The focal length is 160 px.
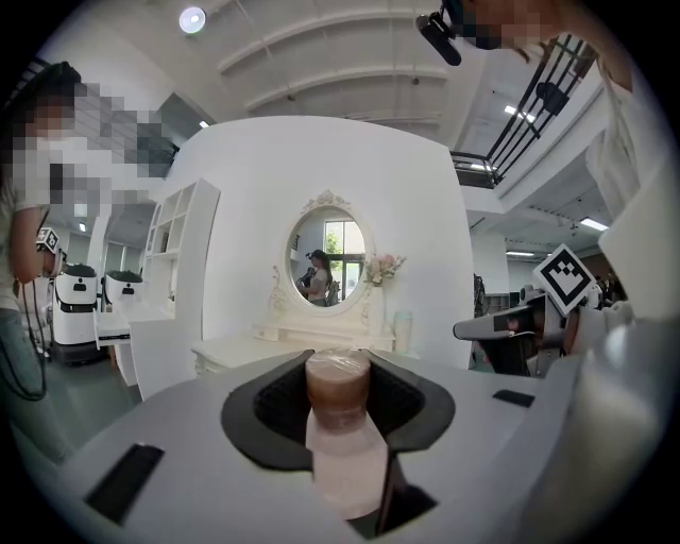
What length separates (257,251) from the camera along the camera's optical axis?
982mm

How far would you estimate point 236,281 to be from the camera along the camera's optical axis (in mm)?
999

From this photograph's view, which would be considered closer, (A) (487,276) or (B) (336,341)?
(B) (336,341)

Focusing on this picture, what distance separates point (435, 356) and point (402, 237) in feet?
2.139

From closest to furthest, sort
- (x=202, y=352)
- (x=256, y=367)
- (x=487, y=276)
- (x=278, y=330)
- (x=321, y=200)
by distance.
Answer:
1. (x=256, y=367)
2. (x=202, y=352)
3. (x=278, y=330)
4. (x=321, y=200)
5. (x=487, y=276)

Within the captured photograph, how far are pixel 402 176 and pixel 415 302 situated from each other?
29.08 inches

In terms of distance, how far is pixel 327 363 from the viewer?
8.9 centimetres

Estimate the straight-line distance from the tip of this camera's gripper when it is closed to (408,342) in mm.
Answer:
710

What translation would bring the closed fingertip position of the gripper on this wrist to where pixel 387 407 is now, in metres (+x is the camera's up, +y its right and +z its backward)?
(-0.021, 0.019, 0.039)

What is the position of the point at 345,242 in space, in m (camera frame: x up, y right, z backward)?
(0.164, 0.038, -0.882)

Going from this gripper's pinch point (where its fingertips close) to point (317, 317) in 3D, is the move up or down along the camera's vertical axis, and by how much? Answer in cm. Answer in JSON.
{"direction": "down", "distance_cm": 18.7}

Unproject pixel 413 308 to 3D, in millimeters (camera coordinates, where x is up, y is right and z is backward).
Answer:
(-184, 378, -758)

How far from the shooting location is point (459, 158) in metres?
2.436

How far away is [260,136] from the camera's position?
119.2 centimetres

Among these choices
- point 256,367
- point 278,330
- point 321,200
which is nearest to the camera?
point 256,367

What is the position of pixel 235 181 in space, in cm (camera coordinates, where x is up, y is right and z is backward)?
(79.8, -90.5, -115.2)

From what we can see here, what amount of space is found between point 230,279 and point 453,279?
4.592ft

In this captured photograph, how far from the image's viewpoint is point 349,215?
866 mm

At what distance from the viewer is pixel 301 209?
948 mm

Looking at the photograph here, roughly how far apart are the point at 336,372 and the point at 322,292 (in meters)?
0.800

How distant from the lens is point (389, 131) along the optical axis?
92.6 centimetres

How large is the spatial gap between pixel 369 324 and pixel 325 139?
129.9 centimetres

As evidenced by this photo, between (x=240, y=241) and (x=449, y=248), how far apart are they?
1.329 metres

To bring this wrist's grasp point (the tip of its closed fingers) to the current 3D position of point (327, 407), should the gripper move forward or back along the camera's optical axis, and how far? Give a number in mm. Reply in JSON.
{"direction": "back", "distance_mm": 30}

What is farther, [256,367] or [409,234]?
[409,234]

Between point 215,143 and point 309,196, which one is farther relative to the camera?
point 215,143

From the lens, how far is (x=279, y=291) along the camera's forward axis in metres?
0.891
